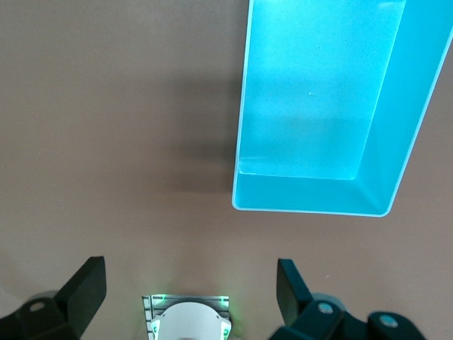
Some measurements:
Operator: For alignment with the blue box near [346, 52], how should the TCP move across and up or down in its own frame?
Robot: 21.7 cm right and 19.0 cm up
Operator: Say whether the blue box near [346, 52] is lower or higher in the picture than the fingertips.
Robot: Higher
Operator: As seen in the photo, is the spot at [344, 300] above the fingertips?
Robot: No
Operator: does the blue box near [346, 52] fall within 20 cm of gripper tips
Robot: No
